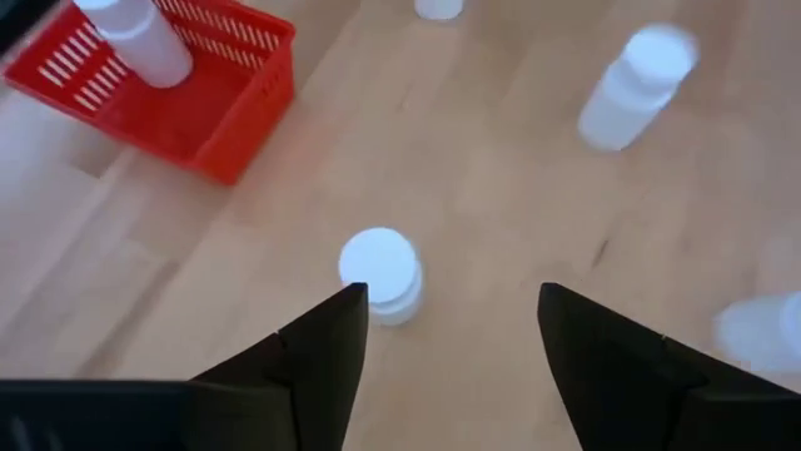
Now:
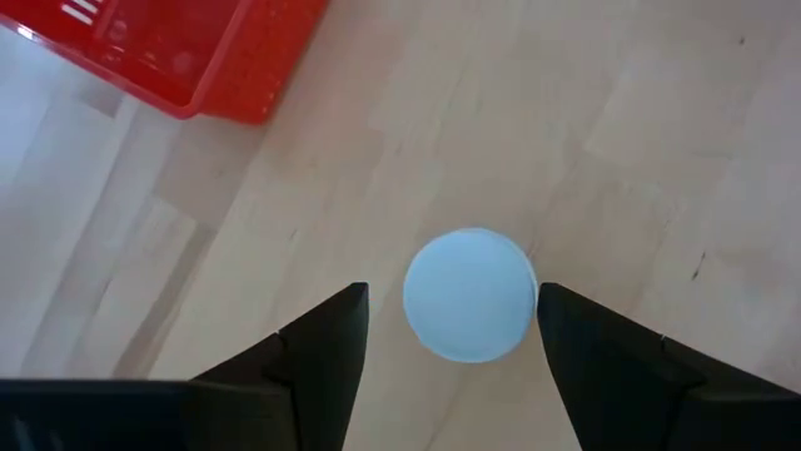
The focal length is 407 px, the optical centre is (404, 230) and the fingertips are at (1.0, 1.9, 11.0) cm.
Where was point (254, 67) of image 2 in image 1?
[237, 142]
